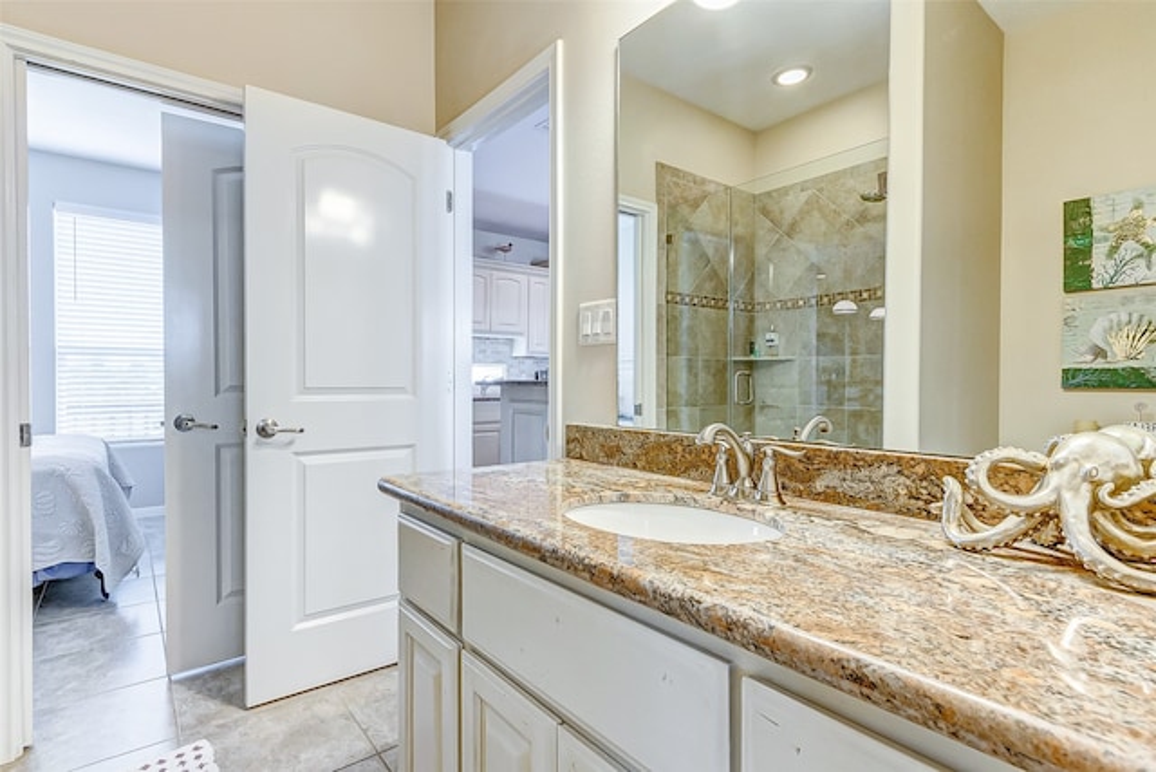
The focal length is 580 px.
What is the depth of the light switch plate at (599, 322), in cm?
163.4
